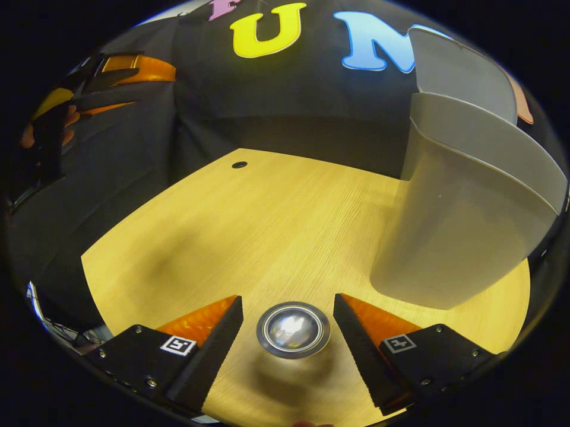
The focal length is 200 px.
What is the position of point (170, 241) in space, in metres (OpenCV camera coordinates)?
(-0.254, 0.069, 0.361)

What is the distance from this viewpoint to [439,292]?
0.163 meters

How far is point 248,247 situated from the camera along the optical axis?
1.094 feet

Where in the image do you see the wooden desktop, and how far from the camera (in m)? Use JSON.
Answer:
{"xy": [274, 220], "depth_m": 0.385}

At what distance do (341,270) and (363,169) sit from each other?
391 millimetres

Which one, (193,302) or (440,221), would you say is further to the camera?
(193,302)

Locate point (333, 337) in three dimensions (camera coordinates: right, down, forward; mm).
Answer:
(63, 181, 190)

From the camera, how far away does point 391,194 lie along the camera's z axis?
423 millimetres

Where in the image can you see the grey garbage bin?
(464, 207)

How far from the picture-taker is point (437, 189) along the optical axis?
0.111 meters

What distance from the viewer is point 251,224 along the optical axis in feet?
1.257

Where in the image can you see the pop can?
(293, 330)

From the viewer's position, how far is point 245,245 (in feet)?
1.109

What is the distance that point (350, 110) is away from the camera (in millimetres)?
417

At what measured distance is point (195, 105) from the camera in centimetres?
65.4

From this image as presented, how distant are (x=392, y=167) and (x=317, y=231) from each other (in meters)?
0.335

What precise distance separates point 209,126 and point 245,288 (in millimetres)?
783

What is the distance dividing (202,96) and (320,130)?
54.0 cm

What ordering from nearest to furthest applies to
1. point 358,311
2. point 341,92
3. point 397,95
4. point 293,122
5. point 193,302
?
point 358,311 < point 193,302 < point 397,95 < point 341,92 < point 293,122

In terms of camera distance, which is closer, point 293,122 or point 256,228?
point 256,228
